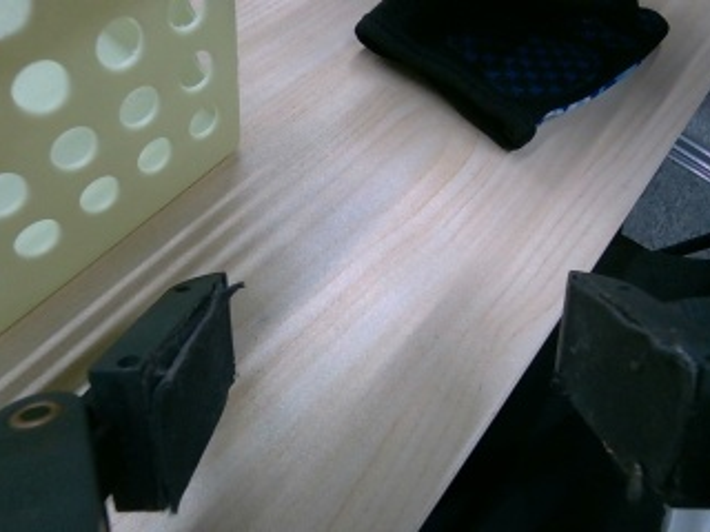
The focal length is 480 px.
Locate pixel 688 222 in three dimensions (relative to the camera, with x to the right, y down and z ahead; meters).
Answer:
(0.713, -0.092, 1.014)

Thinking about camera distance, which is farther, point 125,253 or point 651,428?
point 125,253

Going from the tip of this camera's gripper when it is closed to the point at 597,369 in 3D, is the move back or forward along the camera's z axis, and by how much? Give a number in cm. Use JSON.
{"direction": "back", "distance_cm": 3.2}

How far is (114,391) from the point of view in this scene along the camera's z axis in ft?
0.21

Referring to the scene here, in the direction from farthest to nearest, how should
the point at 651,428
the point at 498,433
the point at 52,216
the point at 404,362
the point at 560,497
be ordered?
the point at 498,433 > the point at 560,497 > the point at 404,362 > the point at 52,216 > the point at 651,428

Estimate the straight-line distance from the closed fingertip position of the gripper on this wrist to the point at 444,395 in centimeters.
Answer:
2.7

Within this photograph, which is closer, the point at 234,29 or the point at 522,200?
the point at 234,29

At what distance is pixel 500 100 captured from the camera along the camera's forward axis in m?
0.15

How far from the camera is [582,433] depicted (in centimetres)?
22.8

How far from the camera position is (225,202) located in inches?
5.27

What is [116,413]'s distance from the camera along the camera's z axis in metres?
0.07

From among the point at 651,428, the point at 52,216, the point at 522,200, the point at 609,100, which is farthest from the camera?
the point at 609,100

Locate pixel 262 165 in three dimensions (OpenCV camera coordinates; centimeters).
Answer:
(-2.7, -3.0, 14.2)

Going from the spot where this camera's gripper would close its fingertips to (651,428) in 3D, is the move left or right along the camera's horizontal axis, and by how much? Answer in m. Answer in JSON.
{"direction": "right", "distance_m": 0.032}

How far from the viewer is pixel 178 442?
0.232 ft

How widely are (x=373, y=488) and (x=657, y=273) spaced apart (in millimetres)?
238

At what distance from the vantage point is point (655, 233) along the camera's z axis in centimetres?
98.8

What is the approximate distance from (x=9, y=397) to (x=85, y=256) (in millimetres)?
34

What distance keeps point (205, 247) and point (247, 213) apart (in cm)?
1.5

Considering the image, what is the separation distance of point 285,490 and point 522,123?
0.403 ft

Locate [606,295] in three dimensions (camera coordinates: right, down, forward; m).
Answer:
(0.041, 0.005, 0.079)

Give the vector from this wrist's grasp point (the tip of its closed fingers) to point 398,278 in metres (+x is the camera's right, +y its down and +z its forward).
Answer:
(0.001, -0.004, 0.017)

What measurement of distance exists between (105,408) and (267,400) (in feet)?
0.16

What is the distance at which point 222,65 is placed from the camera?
11.0 cm

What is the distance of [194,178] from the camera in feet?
0.43

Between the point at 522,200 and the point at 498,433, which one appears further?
the point at 498,433
